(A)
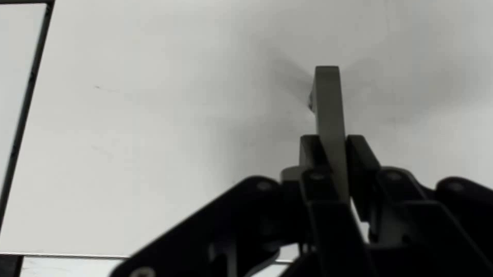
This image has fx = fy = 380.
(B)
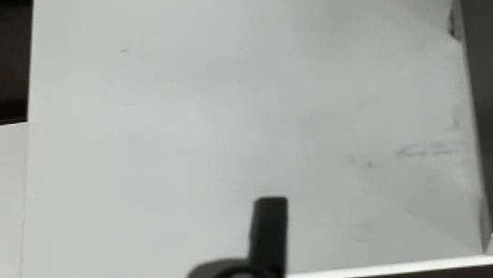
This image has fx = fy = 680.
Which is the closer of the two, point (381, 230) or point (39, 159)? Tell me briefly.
Point (381, 230) is the nearer one.
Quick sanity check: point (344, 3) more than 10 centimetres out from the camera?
Yes
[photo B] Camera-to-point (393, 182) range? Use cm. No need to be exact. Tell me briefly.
Estimated at 22 centimetres.
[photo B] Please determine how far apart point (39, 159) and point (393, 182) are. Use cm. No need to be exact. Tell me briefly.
I get 13 centimetres.
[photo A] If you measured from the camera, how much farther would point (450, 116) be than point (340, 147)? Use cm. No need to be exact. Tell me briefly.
About 3 centimetres.
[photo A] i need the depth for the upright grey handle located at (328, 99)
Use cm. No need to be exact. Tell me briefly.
17 centimetres or so.
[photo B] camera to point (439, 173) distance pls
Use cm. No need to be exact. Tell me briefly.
Looks like 22 centimetres.
